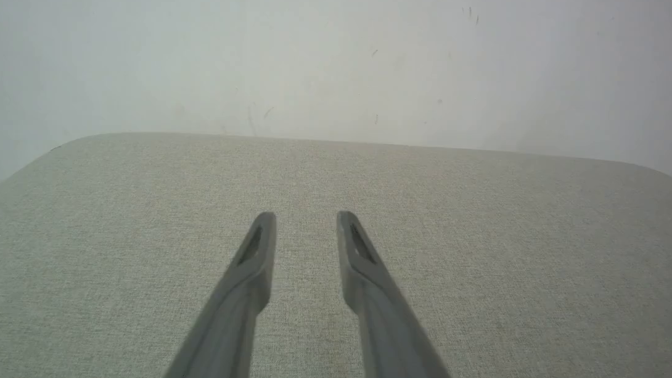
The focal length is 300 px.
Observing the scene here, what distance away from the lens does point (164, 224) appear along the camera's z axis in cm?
28.2

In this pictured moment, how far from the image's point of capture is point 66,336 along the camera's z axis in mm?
191

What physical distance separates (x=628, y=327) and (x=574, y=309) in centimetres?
3.8

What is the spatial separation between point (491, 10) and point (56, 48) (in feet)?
2.72

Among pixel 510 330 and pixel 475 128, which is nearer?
pixel 510 330

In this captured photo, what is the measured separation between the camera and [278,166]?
394 millimetres

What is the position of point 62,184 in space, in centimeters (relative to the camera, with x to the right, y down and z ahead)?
(-32.4, -0.5, 33.1)

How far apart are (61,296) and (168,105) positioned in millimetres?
495

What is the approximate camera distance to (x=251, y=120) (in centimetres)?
64.4

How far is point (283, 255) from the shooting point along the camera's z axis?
26.1 cm

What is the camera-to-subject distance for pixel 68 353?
0.18 metres

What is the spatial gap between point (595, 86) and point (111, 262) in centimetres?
90.3

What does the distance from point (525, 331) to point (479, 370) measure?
0.05 m

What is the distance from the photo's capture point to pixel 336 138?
68.3 cm

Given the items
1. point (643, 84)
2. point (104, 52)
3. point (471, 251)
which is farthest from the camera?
point (643, 84)

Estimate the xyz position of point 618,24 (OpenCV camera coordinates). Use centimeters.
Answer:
(55.6, -32.4, 58.6)

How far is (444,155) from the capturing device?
0.46 meters

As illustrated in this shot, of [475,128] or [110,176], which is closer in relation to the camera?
[110,176]

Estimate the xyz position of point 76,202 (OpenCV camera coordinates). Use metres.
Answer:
(-0.279, 0.015, 0.302)

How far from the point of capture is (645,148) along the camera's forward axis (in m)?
0.76

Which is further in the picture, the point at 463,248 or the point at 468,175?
the point at 468,175

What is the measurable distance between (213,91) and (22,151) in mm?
499

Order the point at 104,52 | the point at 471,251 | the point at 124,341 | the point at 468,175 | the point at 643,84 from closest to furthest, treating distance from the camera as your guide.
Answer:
1. the point at 124,341
2. the point at 471,251
3. the point at 468,175
4. the point at 104,52
5. the point at 643,84
